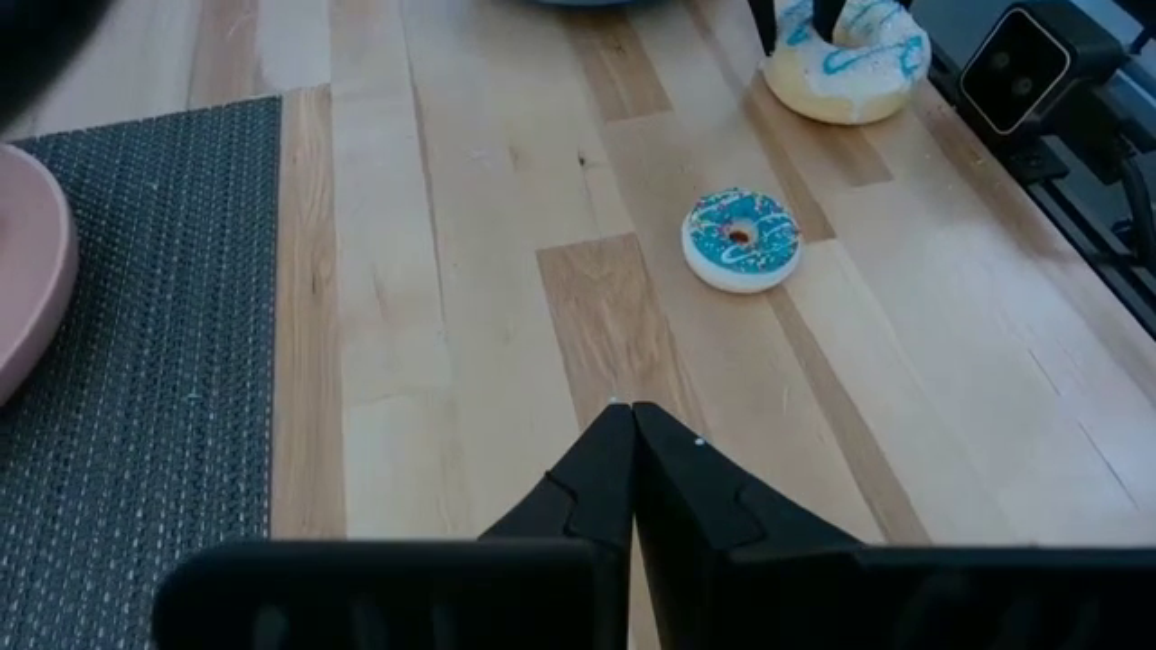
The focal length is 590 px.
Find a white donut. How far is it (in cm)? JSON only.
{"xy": [844, 83], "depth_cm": 27.6}
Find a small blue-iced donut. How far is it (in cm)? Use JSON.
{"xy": [741, 228], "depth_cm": 24.5}
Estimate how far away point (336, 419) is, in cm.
22.2
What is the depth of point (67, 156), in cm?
29.8
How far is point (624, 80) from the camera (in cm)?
32.1
